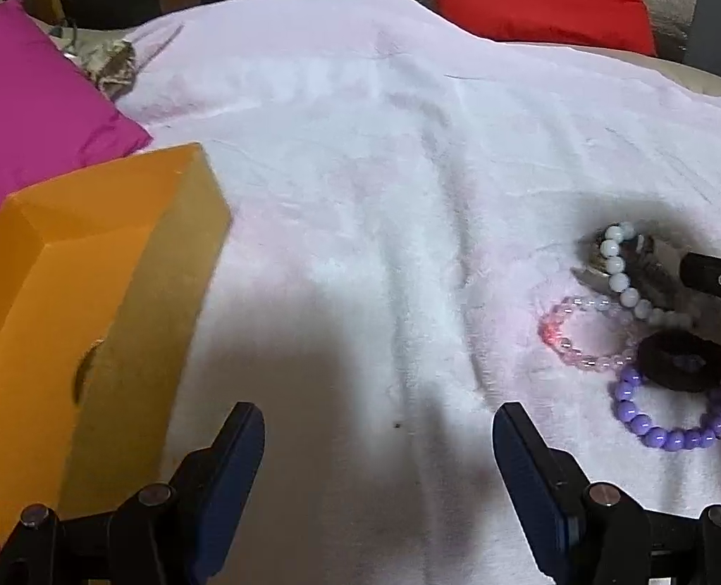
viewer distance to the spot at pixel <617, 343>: 7.1 inches
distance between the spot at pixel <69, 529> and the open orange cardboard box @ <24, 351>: 9.3 inches
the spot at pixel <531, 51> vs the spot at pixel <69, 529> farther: the spot at pixel <531, 51>
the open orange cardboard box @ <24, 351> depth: 9.0 inches
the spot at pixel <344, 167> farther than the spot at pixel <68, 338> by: 3.2 inches
